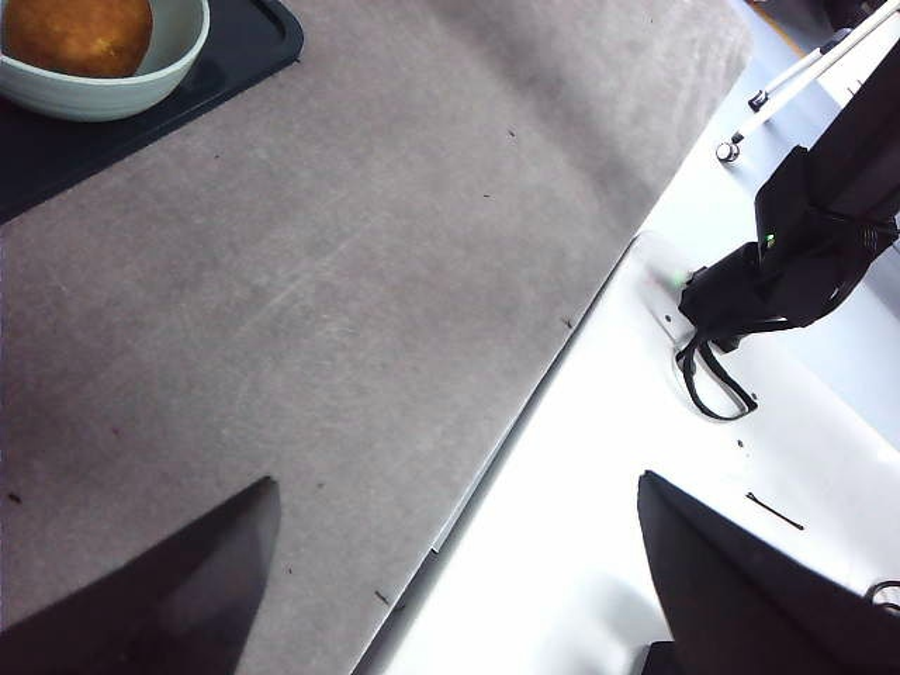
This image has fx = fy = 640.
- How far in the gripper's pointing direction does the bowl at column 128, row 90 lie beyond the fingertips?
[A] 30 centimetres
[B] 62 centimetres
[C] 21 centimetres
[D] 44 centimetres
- [C] 21 centimetres
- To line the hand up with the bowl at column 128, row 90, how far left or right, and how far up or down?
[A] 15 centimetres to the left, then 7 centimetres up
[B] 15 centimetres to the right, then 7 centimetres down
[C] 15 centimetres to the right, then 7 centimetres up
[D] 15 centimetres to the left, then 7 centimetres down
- [A] 15 centimetres to the left, then 7 centimetres up
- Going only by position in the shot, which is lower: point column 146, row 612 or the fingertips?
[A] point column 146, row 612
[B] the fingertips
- [A] point column 146, row 612
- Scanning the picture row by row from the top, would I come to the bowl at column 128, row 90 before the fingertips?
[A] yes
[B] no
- [A] yes
